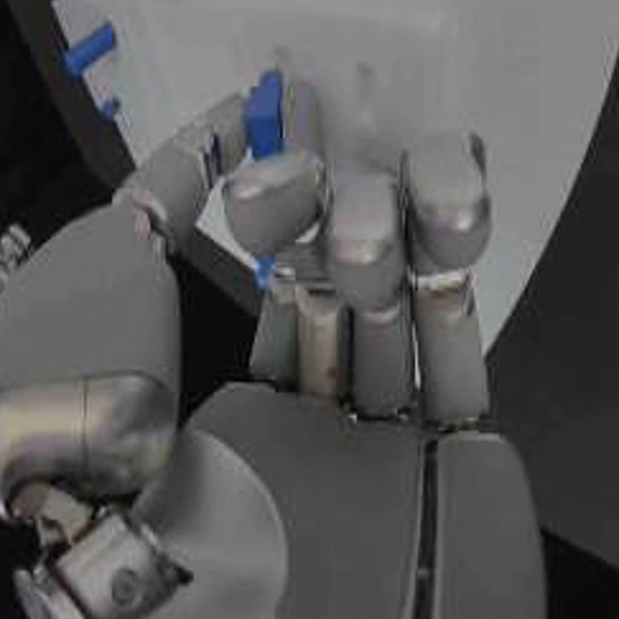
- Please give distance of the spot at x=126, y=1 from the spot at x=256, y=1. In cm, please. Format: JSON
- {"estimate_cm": 11}
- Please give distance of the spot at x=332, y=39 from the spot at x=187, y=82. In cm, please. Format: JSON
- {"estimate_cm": 12}
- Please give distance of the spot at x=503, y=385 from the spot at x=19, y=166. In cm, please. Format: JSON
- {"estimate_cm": 143}
